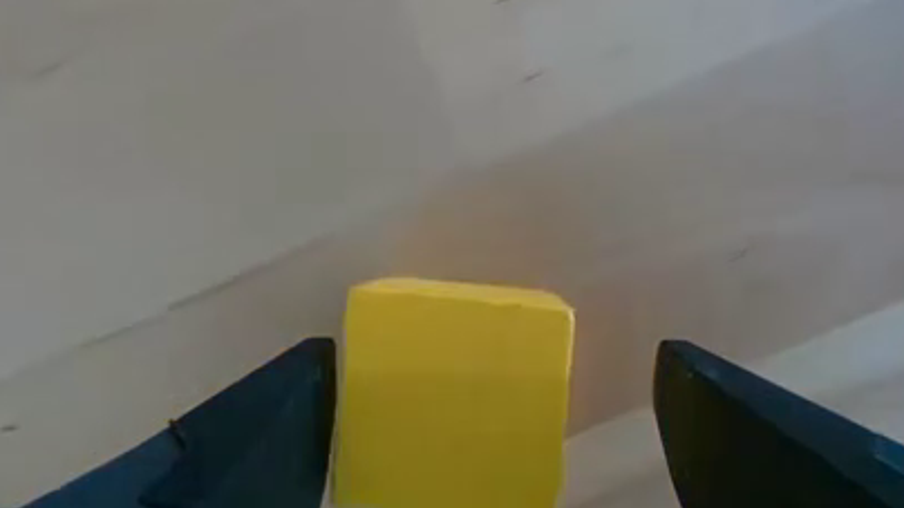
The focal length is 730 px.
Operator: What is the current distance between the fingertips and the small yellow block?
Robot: about 1 centimeter
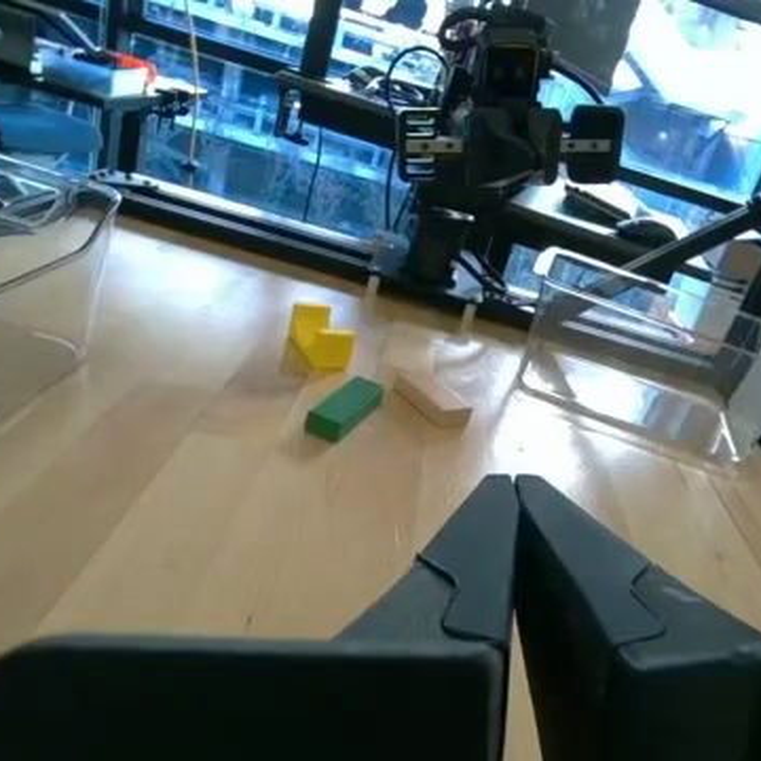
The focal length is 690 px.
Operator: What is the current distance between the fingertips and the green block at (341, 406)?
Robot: about 37 centimeters
